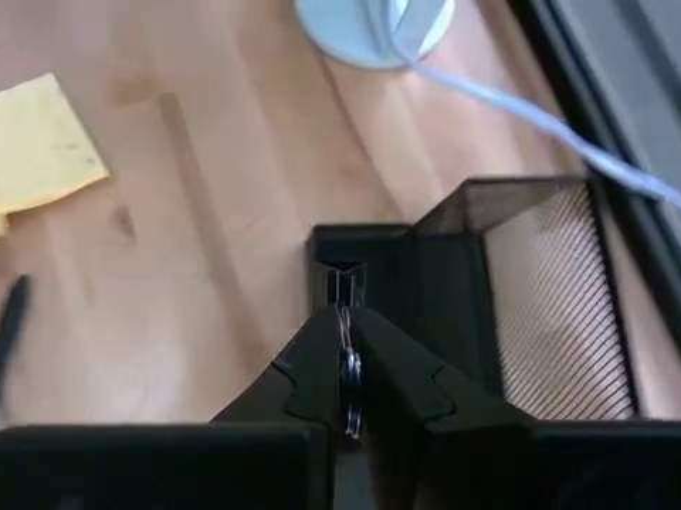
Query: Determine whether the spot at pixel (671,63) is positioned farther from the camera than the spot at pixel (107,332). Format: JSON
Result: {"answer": true}
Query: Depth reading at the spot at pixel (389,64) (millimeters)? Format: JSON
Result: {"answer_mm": 285}
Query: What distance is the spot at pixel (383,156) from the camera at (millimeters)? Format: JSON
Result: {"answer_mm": 279}
